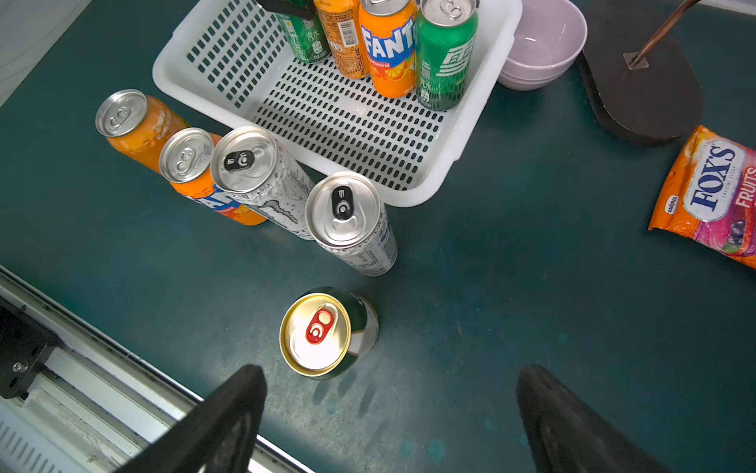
Reading the photo row by row from the top, which of the orange can @ (x=135, y=120) or the green Sprite can @ (x=447, y=18) would you reach first?
A: the green Sprite can
B: the orange can
Answer: A
In the horizontal range covered by the orange can @ (x=135, y=120) and the green Sprite can @ (x=447, y=18), is the orange can @ (x=135, y=120) at the right or left end?
A: right
B: left
Answer: B
If a box is put right beside the orange can @ (x=135, y=120) on its right-hand side in the picture, is it horizontally closer to the green Sprite can @ (x=447, y=18) than the orange can @ (x=135, y=120) is?
A: yes
B: no
Answer: A
